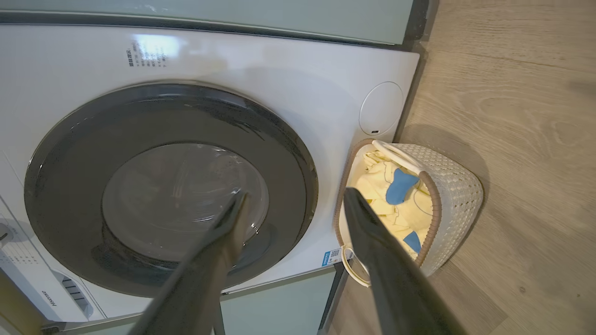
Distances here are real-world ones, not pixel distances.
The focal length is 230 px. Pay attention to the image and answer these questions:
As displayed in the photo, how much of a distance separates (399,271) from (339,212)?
51.5 cm

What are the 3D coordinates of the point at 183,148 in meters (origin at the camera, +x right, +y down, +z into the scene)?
(-0.189, -0.031, 0.379)

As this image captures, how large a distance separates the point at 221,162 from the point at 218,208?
112mm

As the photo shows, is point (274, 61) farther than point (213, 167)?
No

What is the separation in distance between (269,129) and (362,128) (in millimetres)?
218

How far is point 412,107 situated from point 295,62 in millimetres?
300

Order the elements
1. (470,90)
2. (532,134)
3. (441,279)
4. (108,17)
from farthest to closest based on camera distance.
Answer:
(441,279) > (470,90) > (532,134) > (108,17)

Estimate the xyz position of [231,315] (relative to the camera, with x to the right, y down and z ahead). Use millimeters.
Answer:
(-186, 426, 646)

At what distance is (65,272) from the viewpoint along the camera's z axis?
42.3 cm

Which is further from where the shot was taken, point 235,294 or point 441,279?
point 235,294

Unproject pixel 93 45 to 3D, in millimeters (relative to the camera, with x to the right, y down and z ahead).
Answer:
(-247, -148, 264)

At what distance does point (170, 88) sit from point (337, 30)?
0.267 metres

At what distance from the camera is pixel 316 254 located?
64.5cm

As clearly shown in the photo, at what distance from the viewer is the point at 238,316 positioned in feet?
2.165

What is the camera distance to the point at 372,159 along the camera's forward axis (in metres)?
0.460

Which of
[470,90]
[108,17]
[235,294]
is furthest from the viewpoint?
[235,294]

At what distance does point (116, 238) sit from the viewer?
1.381 ft

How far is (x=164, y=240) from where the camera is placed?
46.7 centimetres

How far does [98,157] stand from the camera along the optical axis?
0.334 m

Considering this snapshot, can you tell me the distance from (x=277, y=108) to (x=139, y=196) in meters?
0.292

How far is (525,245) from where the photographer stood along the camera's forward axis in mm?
329

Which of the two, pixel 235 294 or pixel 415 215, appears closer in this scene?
pixel 415 215

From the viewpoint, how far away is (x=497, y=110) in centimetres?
34.8
